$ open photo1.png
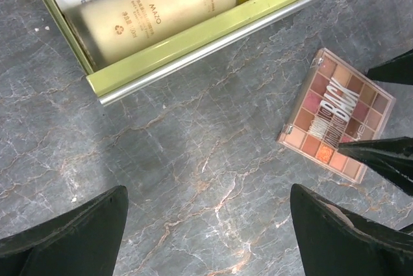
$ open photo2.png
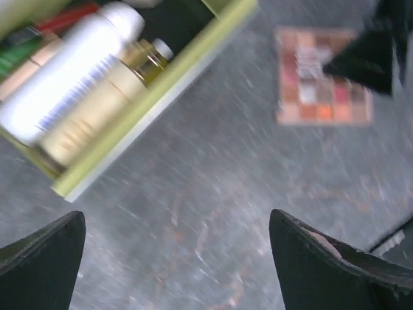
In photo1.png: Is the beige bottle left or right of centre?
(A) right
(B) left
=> (B) left
